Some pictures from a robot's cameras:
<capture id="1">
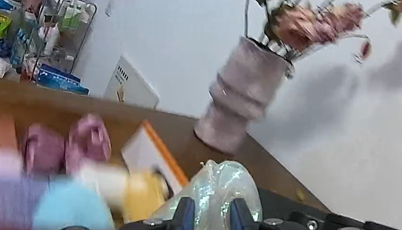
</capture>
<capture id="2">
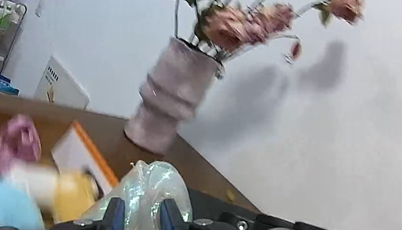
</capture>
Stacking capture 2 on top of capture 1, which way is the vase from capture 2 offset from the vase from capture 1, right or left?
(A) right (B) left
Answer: B
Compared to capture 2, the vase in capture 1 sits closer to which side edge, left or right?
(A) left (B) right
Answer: B
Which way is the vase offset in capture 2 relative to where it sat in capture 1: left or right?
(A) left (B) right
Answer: A
